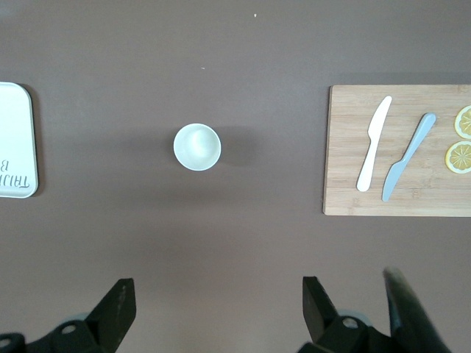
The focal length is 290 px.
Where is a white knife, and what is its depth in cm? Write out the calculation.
Position in the image: (375, 129)
Edges: (360, 190), (384, 97)
Size in pixels = √((384 - 360)² + (190 - 97)²) = 96 px
Real size ≈ 16.9 cm
Depth = focal length × real size / size in pixels = 290 × 16.9 / 96 = 51.1 cm
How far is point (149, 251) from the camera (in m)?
0.582
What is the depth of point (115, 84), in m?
0.521
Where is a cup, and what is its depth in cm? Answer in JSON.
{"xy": [196, 143], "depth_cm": 53.5}
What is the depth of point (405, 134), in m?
0.505
